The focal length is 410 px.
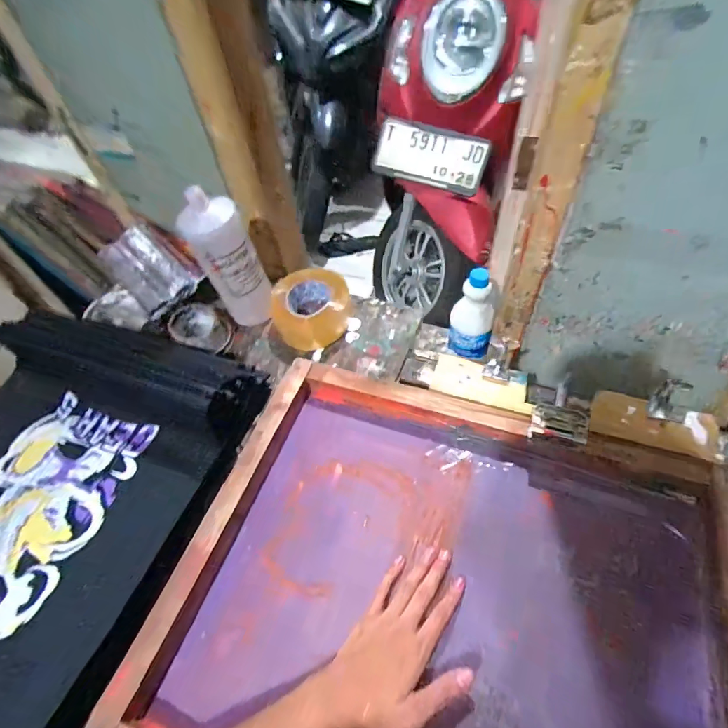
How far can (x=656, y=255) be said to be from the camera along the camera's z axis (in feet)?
1.624

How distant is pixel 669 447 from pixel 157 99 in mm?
897

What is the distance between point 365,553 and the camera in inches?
18.47

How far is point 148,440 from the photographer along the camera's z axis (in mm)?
511

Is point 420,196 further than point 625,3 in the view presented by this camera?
Yes

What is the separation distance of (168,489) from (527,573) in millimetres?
415

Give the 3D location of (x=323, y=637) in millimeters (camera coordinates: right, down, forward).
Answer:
(-42, 285, 423)

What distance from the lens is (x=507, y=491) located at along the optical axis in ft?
1.623

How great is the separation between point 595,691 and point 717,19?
0.597 metres

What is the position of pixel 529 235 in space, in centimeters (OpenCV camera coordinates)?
(21.8, -17.0, 53.5)

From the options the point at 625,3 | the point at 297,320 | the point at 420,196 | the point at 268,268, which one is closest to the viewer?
the point at 625,3

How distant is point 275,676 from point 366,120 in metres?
1.731

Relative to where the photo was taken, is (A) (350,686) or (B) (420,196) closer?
(A) (350,686)

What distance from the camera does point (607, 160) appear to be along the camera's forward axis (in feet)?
1.442

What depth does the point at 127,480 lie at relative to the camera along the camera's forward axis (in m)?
0.480

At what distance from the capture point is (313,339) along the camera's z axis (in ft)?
2.133

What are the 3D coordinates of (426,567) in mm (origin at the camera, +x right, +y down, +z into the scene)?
(68, 224, 447)

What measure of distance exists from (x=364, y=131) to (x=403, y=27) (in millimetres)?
612

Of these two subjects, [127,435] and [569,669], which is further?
[127,435]

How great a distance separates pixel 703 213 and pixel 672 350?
0.214 meters

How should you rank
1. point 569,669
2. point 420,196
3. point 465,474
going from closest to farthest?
1. point 569,669
2. point 465,474
3. point 420,196

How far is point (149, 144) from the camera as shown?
0.656 m

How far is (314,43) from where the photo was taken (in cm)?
131.9
